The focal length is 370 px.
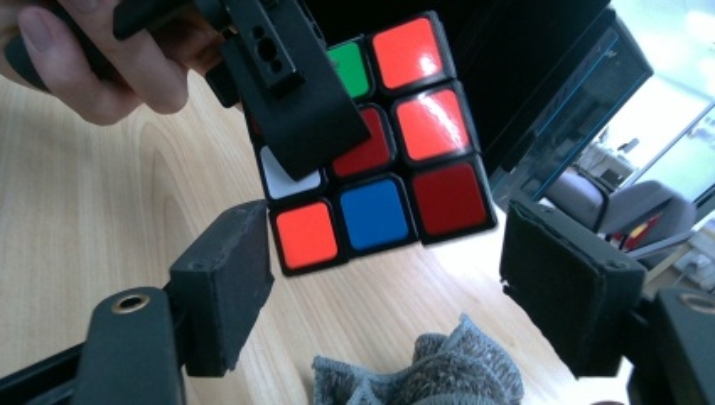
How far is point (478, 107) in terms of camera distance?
1387 millimetres

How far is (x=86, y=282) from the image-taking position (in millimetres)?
162

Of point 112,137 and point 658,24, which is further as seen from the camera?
point 658,24

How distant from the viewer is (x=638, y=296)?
63 mm

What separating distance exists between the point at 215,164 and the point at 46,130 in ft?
0.334

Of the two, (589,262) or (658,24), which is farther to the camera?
(658,24)

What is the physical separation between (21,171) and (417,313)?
0.248m

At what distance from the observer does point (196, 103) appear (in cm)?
34.6

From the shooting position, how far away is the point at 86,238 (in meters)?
0.179

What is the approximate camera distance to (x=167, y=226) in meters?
0.210

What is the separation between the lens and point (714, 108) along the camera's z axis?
10.841 feet

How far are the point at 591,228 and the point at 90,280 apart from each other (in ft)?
10.917

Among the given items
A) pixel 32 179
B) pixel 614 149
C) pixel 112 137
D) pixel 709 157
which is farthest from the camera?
pixel 614 149

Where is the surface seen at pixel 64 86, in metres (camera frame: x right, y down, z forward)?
(-0.110, -0.044, 0.138)

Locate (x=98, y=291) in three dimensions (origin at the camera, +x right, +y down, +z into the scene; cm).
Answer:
(-11.4, 3.9, 16.1)

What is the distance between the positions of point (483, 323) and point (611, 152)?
14.137 feet

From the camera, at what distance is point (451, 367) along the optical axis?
0.527ft
